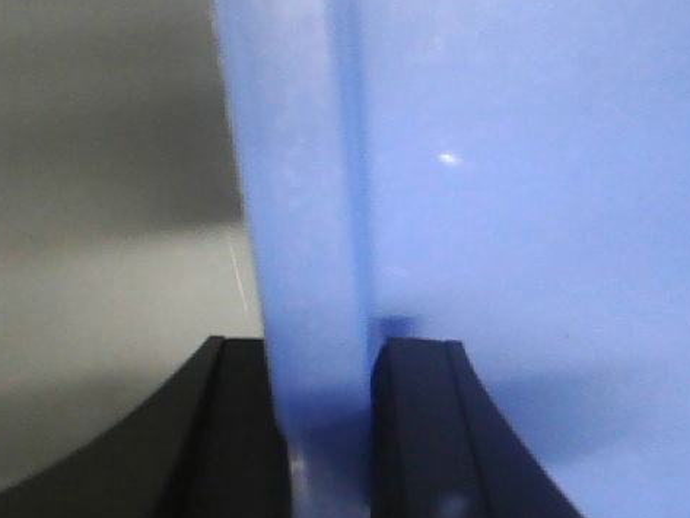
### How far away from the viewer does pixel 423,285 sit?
0.132 m

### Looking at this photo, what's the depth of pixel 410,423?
0.087 m

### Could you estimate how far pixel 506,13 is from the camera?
0.117 m

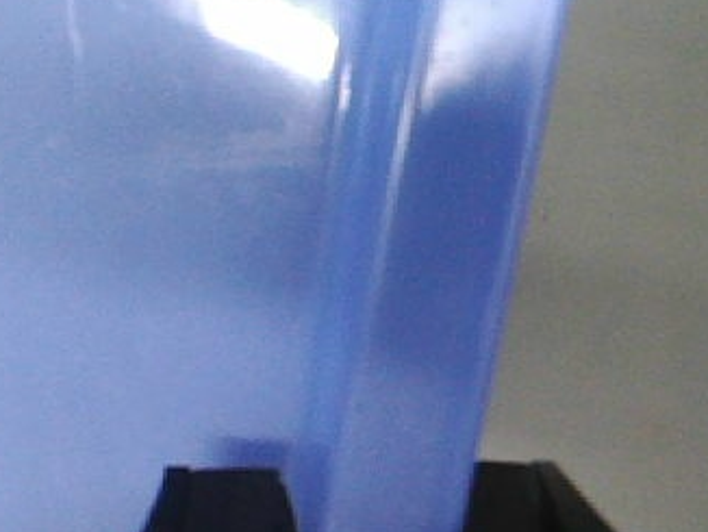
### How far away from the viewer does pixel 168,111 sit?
0.153 m

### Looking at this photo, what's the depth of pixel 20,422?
0.161 m

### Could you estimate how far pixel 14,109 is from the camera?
0.155 m

